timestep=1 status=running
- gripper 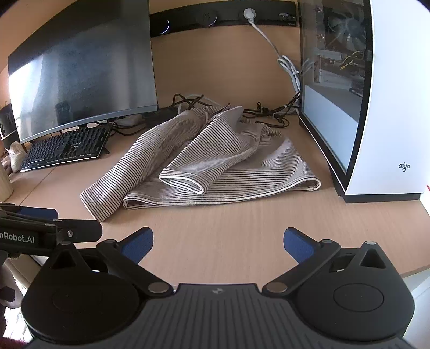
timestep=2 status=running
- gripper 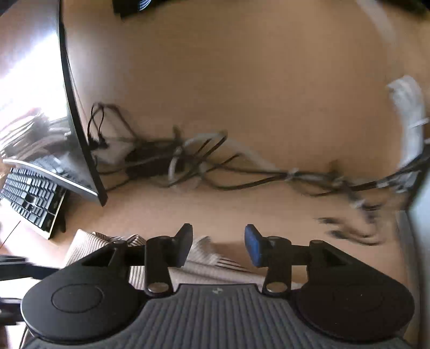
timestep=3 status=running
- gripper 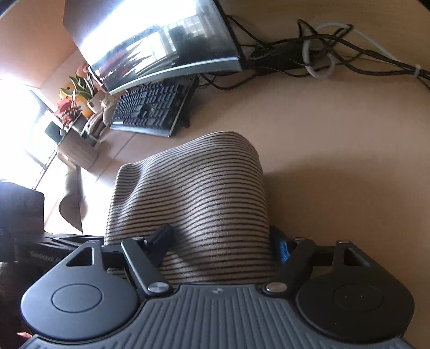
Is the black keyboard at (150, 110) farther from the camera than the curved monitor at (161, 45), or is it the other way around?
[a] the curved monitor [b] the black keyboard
[b] the black keyboard
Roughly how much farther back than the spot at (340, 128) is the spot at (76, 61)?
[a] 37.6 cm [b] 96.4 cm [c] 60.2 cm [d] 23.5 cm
[b] 96.4 cm
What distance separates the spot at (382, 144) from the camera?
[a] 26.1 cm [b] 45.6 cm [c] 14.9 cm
[c] 14.9 cm
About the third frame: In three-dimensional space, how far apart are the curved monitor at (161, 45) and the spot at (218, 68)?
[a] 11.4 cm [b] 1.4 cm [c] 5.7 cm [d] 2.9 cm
[a] 11.4 cm
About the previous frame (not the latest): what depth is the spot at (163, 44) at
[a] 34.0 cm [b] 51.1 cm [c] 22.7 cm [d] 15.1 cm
[c] 22.7 cm
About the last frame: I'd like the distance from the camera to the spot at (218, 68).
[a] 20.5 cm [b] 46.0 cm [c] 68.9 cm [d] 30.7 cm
[a] 20.5 cm
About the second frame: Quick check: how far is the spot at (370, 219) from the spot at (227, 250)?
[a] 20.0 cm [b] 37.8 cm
[a] 20.0 cm
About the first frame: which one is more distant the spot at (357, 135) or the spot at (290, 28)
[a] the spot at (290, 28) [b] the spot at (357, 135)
[a] the spot at (290, 28)
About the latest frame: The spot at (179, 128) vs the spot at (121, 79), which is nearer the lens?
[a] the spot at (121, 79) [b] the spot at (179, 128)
[b] the spot at (179, 128)
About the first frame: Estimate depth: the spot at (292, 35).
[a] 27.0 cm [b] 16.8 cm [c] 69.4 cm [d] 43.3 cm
[d] 43.3 cm
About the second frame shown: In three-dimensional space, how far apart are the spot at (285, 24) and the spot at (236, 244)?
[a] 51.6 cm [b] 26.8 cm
[b] 26.8 cm
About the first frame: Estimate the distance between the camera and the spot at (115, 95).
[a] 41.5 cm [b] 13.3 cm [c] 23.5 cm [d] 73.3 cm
[a] 41.5 cm
